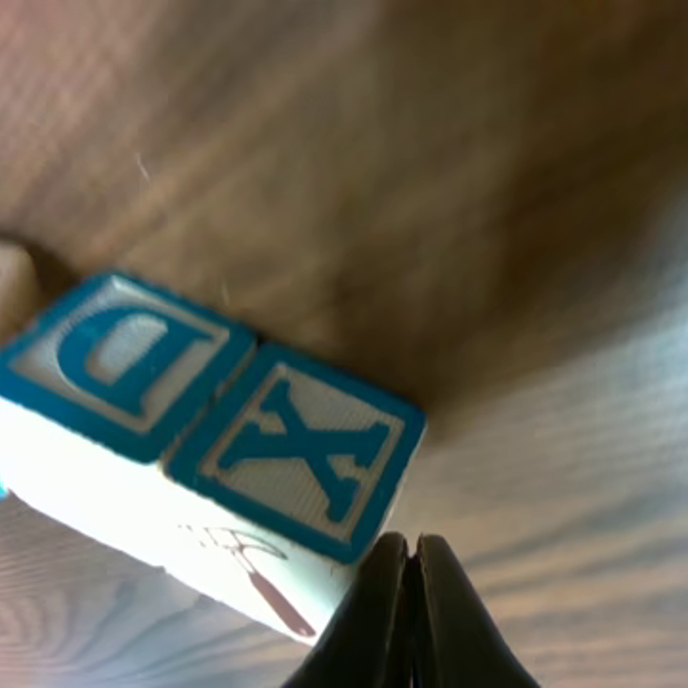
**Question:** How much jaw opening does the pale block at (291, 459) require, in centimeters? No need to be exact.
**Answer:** The pale block at (291, 459): about 3 centimeters.

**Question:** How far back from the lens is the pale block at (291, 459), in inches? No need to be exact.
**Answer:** Estimated at 3 inches.

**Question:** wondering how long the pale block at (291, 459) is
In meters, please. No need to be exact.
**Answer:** 0.04 meters.

